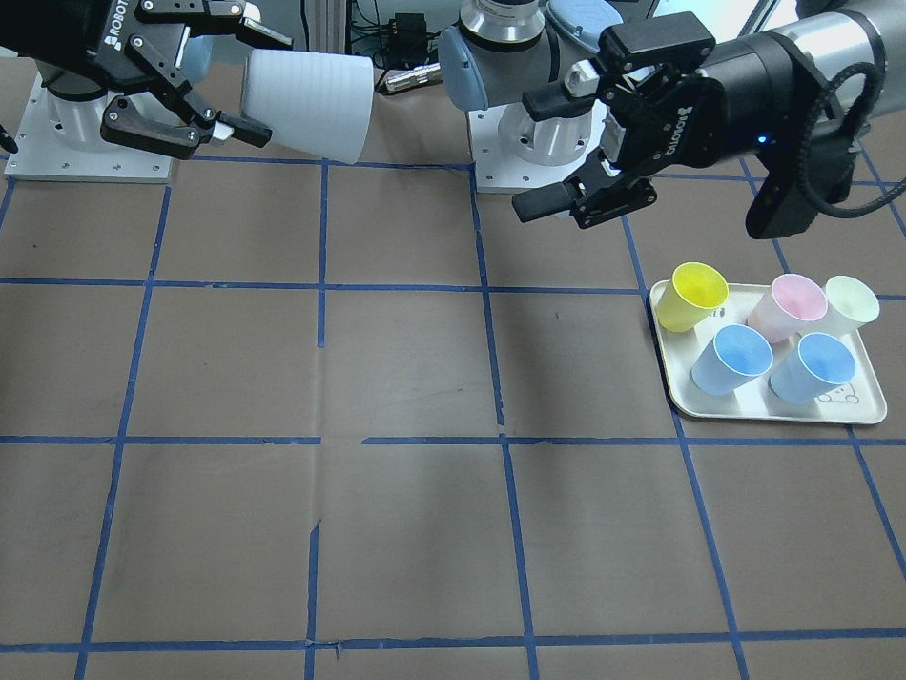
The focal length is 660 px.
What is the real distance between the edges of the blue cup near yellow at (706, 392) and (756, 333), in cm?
9.9
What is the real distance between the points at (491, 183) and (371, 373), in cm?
40.1
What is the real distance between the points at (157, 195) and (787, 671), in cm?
104.2
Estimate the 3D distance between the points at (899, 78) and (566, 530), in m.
0.565
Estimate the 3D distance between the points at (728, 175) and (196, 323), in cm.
90.0
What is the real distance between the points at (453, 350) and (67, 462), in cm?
52.2
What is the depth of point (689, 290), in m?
0.947
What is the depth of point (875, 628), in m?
0.771
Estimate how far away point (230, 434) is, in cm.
85.0
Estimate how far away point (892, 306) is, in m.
0.991
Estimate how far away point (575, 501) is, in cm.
83.0
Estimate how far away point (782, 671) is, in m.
0.742
